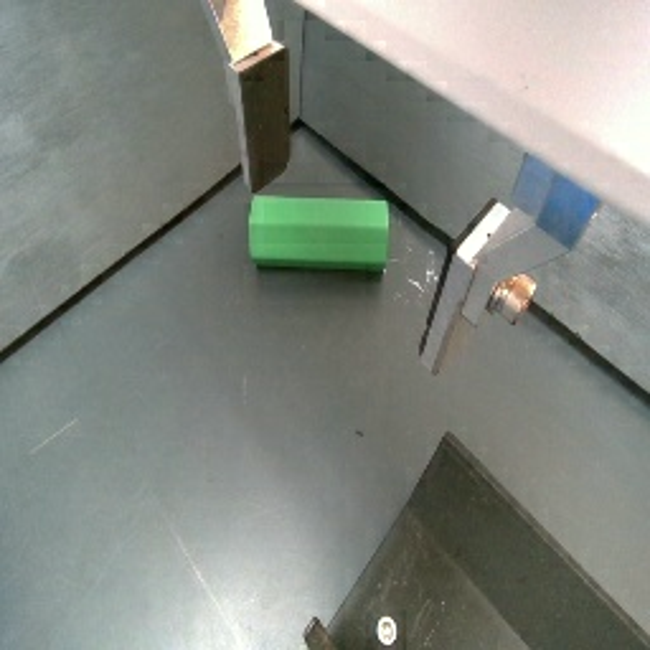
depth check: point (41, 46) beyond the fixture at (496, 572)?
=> Yes.
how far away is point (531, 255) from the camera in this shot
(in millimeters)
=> 98 millimeters.
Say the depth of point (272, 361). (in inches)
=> 10.9 inches.
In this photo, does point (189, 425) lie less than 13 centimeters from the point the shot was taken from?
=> No.
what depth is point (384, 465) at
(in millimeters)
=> 242 millimeters.
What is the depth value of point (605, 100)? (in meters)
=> 0.058 meters.
